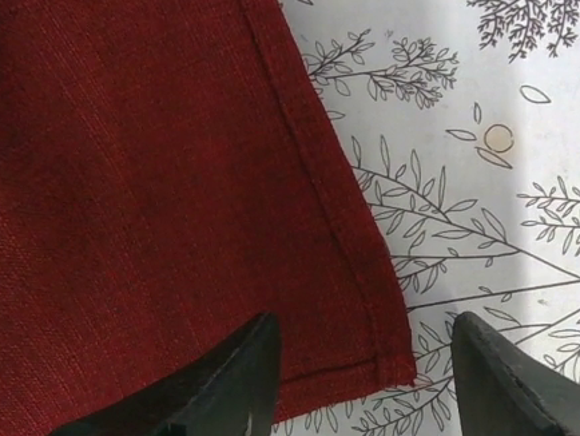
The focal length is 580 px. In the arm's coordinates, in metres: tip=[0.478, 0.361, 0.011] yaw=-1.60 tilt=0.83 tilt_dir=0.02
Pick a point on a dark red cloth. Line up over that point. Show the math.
Dark red cloth: pixel (76, 189)
Where the gripper would land: (364, 326)
Offset right in the picture ≈ -0.069 m
Offset up in the picture ≈ 0.035 m
Picture right, in the arm's axes = (cos(yaw), sin(yaw)) = (cos(-1.60), sin(-1.60)) = (-0.029, -1.000)
Picture up, in the arm's axes = (-sin(yaw), cos(yaw)) = (1.000, -0.029)
Move = offset right × picture right + offset up × picture up = -0.069 × (-0.029, -1.000) + 0.035 × (1.000, -0.029) = (0.037, 0.068) m
Goal = tip + move = (0.478, 0.361) + (0.037, 0.068) = (0.515, 0.429) m
Distance to move = √(0.037² + 0.068²) = 0.077 m
Lined up already (within 0.02 m)? 0.077 ≥ 0.02, so no
